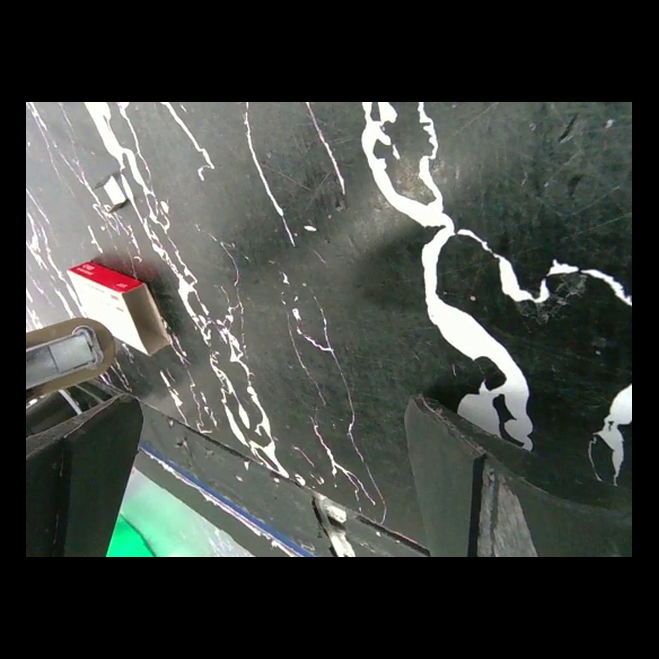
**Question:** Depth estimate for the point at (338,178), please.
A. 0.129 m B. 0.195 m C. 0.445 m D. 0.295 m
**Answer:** A

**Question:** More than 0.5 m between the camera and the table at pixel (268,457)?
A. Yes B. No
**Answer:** B

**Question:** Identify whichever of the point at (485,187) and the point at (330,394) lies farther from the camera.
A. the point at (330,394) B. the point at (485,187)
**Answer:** A

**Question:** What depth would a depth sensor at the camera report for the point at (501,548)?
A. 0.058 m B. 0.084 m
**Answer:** B

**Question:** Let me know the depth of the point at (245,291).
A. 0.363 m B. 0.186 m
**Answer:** B

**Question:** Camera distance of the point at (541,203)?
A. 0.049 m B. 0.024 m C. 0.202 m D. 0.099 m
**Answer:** D

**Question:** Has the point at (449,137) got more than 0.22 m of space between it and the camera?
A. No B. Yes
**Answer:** A

